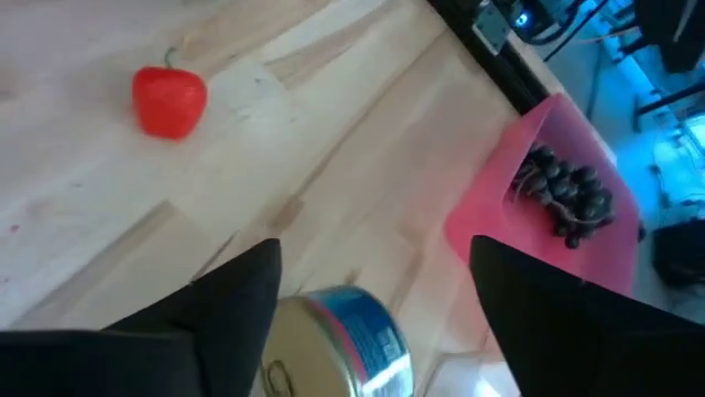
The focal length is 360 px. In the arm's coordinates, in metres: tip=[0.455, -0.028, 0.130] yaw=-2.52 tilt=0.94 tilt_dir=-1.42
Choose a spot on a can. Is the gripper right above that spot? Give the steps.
Can: pixel (335, 342)
Where the gripper would land: (247, 309)
Gap right in the image ≈ 0.017 m
Gap up in the image ≈ -0.021 m
Image right, in the arm's axes = (cos(yaw), sin(yaw)) = (cos(-2.52), sin(-2.52)) = (-0.813, -0.582)
Image up, in the arm's axes = (-sin(yaw), cos(yaw)) = (0.582, -0.813)
Move = gap right × image right + gap up × image up = 0.017 × (-0.813, -0.582) + (-0.021) × (0.582, -0.813) = (-0.026, 0.007) m
Goal = tip + move = (0.455, -0.028) + (-0.026, 0.007) = (0.429, -0.021) m
Length of the move = √((-0.026)² + 0.007²) = 0.027 m
Lined up (within 0.02 m)? 0.027 ≥ 0.02, so no
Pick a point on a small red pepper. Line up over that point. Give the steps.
Small red pepper: pixel (169, 102)
Where the gripper would land: (247, 309)
Gap right in the image ≈ -0.069 m
Gap up in the image ≈ 0.105 m
Image right, in the arm's axes = (cos(yaw), sin(yaw)) = (cos(-2.52), sin(-2.52)) = (-0.813, -0.582)
Image up, in the arm's axes = (-sin(yaw), cos(yaw)) = (0.582, -0.813)
Move = gap right × image right + gap up × image up = -0.069 × (-0.813, -0.582) + 0.105 × (0.582, -0.813) = (0.117, -0.045) m
Goal = tip + move = (0.455, -0.028) + (0.117, -0.045) = (0.572, -0.073) m
Length of the move = √(0.117² + (-0.045)²) = 0.125 m
Lined up to begin with (within 0.02 m)? 0.125 ≥ 0.02, so no
